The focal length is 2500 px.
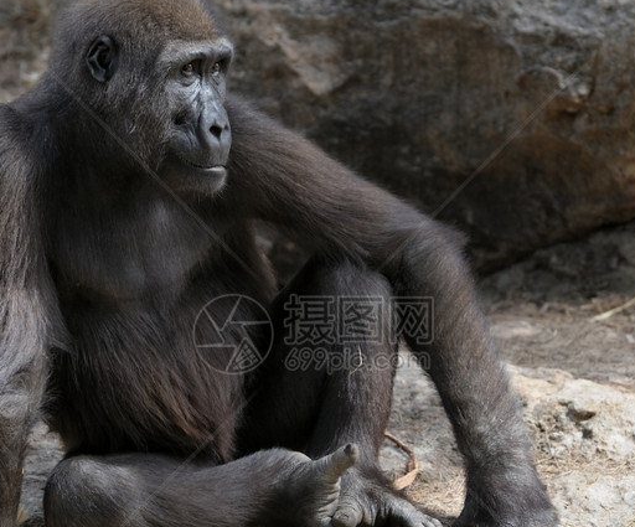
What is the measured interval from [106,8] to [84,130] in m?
0.46

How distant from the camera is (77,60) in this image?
9196 millimetres

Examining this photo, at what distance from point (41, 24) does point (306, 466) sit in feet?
41.1

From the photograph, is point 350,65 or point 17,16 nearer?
point 350,65

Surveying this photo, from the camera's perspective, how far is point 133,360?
9141mm

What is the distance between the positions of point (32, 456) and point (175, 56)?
2935mm

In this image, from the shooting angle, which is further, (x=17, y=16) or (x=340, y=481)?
(x=17, y=16)

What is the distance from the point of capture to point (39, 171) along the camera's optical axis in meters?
8.90

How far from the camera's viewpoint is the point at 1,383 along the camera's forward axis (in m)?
8.26

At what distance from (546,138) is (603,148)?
1.13 feet

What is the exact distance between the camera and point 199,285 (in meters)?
9.61

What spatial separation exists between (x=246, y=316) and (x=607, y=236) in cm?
564

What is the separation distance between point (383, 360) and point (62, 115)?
148 centimetres

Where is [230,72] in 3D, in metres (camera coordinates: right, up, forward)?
(-0.52, 1.13, 14.86)

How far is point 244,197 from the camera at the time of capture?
31.4 feet

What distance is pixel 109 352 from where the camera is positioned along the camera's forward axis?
911cm

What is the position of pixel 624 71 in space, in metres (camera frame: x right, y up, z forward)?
(1.67, 1.05, 13.67)

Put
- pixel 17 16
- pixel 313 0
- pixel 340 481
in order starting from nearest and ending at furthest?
pixel 340 481
pixel 313 0
pixel 17 16

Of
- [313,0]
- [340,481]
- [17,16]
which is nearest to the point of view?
[340,481]

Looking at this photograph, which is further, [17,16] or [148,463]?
[17,16]

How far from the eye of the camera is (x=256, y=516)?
8.40 meters

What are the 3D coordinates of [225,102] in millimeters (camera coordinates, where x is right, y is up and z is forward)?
(-351, 612, 9521)

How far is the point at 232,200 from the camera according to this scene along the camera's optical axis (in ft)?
31.5
